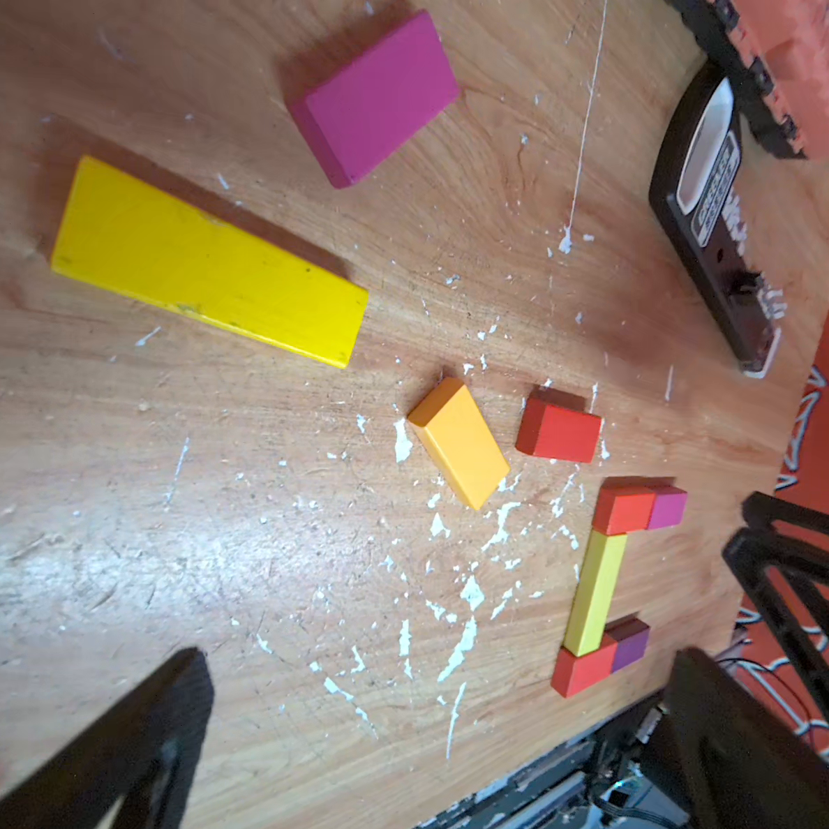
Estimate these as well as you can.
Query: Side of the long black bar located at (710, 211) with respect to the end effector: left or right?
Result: Confirmed: right.
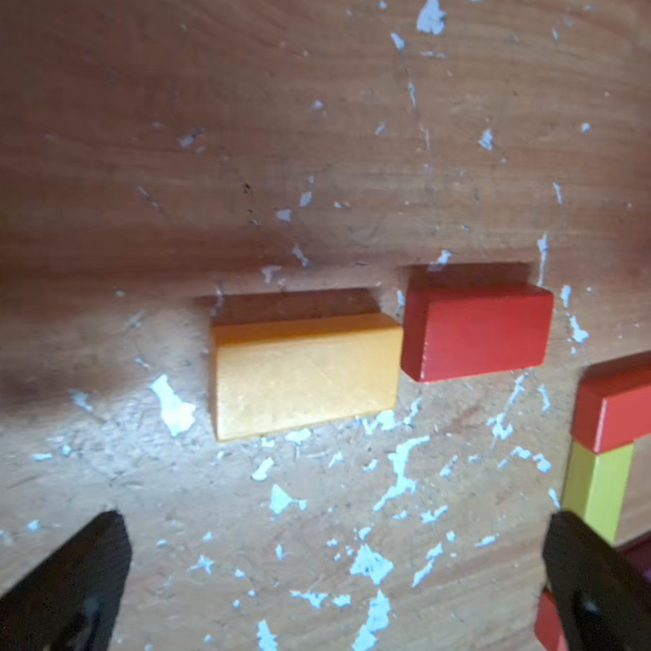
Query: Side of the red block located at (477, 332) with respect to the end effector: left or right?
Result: Confirmed: right.
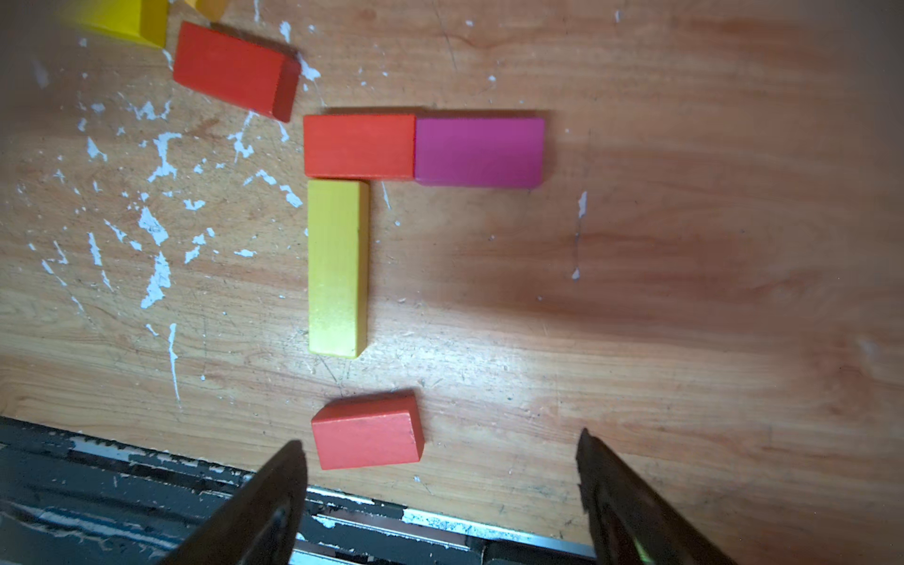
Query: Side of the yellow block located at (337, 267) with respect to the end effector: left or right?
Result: Confirmed: left.
